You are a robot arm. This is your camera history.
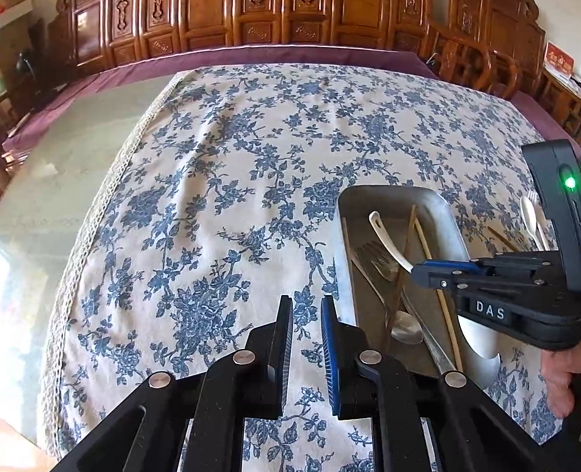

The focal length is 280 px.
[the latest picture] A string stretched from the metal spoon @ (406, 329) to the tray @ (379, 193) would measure 13.8 cm.
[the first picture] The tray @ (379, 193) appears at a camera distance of 27.2 cm.
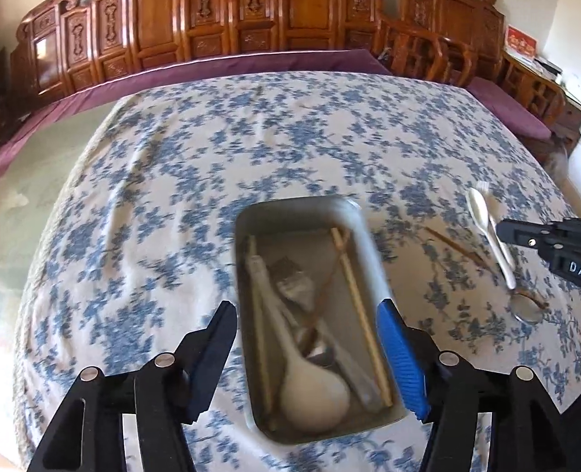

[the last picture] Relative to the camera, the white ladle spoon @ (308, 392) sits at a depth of 18.9 cm.
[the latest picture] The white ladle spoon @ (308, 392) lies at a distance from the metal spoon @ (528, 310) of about 28.6 cm.
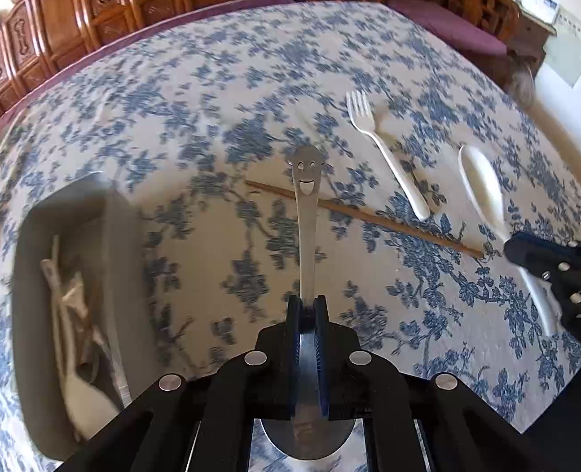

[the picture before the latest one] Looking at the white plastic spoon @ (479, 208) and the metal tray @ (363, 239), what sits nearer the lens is the metal tray.
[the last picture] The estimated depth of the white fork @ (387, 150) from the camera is 23.1 cm.
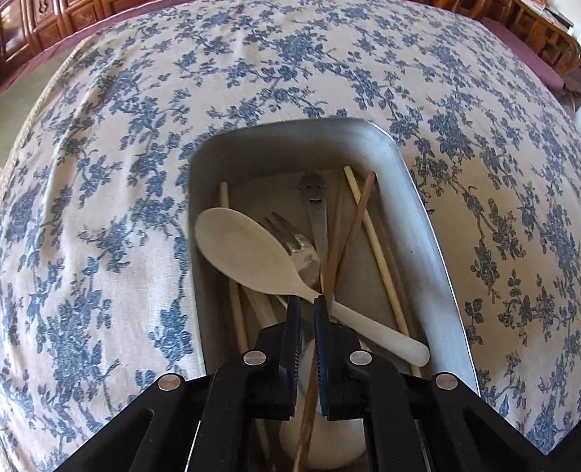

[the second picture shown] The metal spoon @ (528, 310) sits 23.8 cm from the camera.
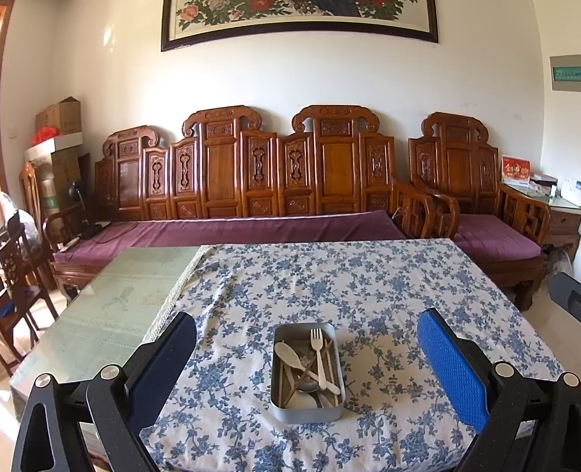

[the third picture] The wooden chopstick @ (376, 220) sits 20.7 cm from the camera.
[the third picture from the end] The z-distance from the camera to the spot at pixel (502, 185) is 22.2 cm.
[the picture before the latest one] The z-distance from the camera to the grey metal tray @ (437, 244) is 12.4 cm.
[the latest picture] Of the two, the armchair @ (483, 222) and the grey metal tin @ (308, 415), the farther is the armchair.
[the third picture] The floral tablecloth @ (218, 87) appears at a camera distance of 29.7 cm.
